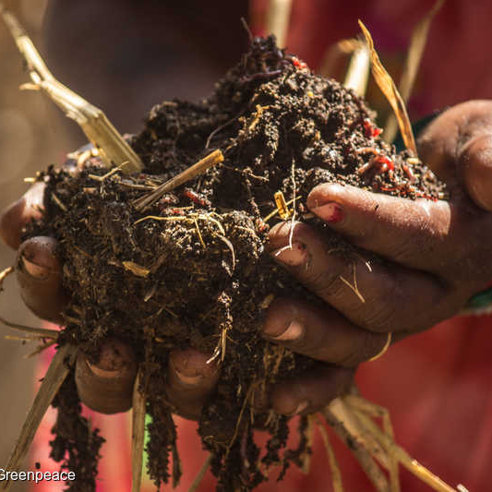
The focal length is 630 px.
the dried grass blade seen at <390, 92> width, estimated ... 5 mm
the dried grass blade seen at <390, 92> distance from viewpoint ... 232 mm
